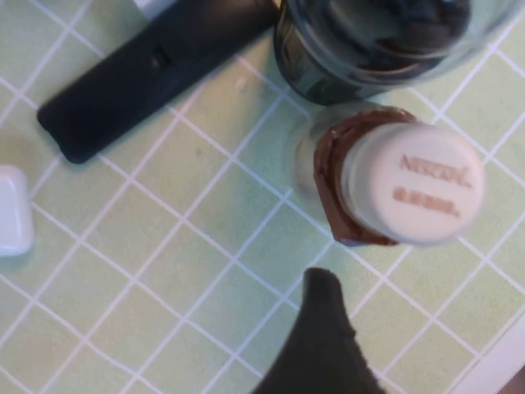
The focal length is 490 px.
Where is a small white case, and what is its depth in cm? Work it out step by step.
Position in the image: (13, 210)
Edges: (17, 167), (17, 255)
Apparent size = 255 - 167 = 88 px
True size ≈ 5.0 cm
Depth = focal length × true size / apparent size = 490 × 5.0 / 88 = 27.8 cm
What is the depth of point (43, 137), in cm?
29.2
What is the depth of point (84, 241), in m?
0.299
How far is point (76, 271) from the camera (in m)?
0.302
